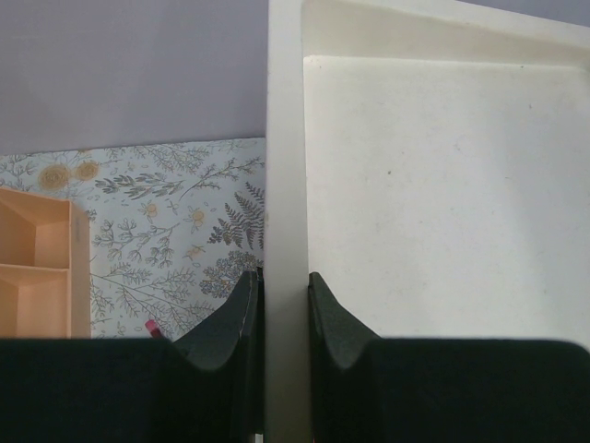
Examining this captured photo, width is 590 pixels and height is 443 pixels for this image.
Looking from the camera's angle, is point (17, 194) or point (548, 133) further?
point (17, 194)

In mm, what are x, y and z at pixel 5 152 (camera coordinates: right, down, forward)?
(-368, -87, 496)

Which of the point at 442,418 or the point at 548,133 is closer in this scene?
the point at 442,418

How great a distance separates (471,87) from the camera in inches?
8.16

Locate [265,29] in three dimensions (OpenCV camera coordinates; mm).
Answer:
(-28, -184, 381)

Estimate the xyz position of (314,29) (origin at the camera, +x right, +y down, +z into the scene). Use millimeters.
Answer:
(10, -94, 194)

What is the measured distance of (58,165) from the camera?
19.62 inches

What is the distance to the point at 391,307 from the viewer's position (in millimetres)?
162

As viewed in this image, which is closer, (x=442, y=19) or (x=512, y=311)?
(x=512, y=311)

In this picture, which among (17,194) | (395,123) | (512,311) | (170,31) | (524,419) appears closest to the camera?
(524,419)

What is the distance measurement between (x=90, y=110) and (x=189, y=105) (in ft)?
0.361

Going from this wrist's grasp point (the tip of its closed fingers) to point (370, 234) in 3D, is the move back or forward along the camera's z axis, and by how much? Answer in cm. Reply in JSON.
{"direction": "forward", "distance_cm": 2.3}

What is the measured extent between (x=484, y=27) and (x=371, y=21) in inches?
2.31

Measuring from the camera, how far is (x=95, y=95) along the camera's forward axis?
430 mm

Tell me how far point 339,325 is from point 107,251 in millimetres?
424

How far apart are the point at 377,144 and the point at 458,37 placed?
0.242ft

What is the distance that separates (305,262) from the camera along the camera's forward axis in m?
0.127

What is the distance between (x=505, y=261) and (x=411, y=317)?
53 millimetres

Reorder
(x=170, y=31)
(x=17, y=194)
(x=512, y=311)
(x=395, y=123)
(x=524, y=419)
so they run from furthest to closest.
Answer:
(x=17, y=194), (x=170, y=31), (x=395, y=123), (x=512, y=311), (x=524, y=419)

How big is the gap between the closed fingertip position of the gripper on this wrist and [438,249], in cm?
7.1

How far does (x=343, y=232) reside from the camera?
0.171 m

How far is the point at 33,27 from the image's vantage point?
351 millimetres

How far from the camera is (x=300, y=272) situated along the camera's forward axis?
0.125 m

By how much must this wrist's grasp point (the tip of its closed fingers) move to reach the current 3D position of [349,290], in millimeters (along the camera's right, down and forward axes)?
(25, 8, 13)

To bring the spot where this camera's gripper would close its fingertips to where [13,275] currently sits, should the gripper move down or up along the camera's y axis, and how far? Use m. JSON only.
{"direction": "down", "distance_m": 0.032}

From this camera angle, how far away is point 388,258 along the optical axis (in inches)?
6.67
